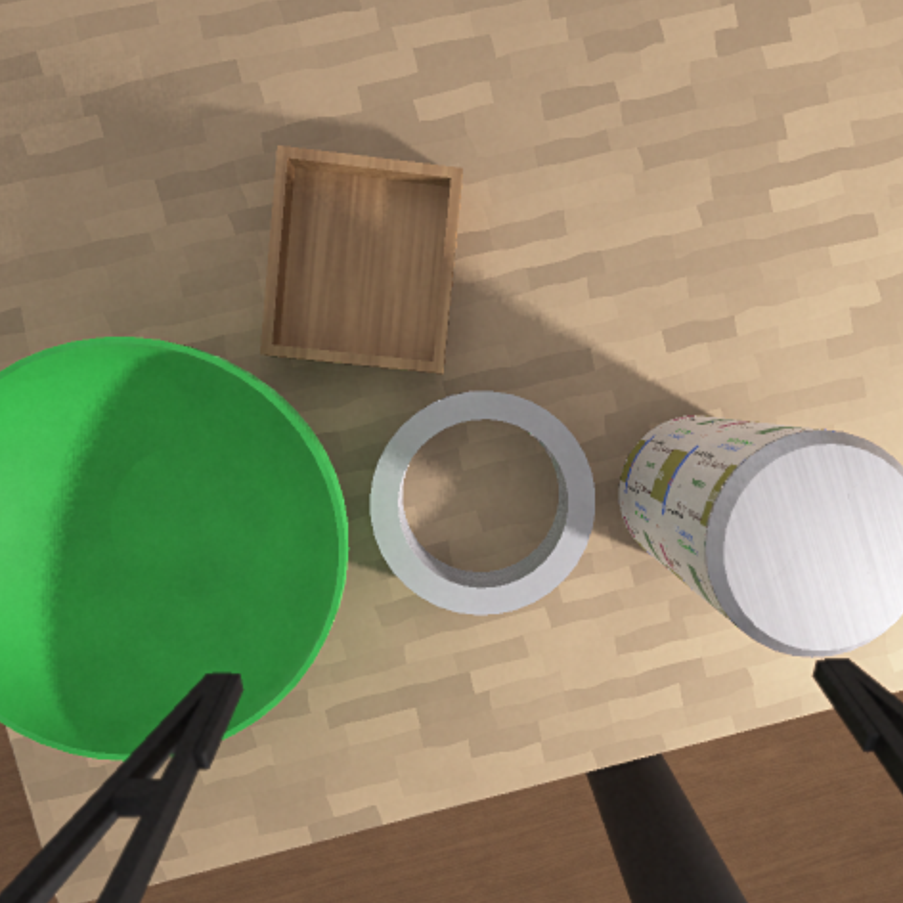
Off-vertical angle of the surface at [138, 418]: 58°
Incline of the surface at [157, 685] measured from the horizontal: 47°
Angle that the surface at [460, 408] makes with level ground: 0°
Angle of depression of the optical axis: 84°
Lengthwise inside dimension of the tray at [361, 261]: 8.1 centimetres
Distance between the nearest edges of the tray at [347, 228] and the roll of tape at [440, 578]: 1.1 centimetres
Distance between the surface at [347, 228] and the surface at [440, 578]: 16.5 centimetres
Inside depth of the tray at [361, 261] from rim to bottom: 1.3 centimetres
